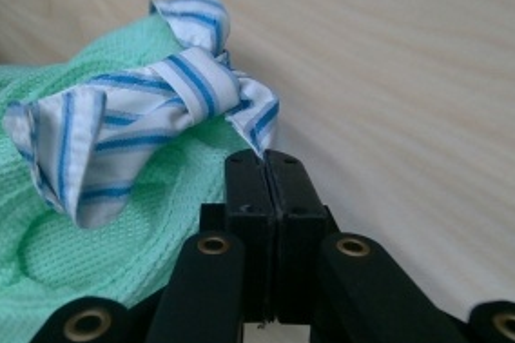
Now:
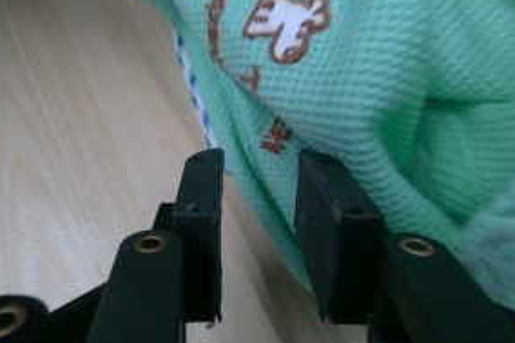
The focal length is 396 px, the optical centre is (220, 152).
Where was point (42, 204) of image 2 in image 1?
out of view
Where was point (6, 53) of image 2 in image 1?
out of view
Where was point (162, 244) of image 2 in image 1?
on the gripper
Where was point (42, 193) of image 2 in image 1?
out of view
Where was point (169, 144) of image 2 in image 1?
out of view
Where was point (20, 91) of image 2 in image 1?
out of view
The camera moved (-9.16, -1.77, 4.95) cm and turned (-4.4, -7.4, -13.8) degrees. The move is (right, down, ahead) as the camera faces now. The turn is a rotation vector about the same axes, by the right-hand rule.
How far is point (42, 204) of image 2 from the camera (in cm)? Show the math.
In image 1: out of view, so can't triangulate
Estimated depth ≈ 15.0 cm
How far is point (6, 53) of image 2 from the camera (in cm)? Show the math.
In image 1: out of view, so can't triangulate
Estimated depth ≈ 19.7 cm
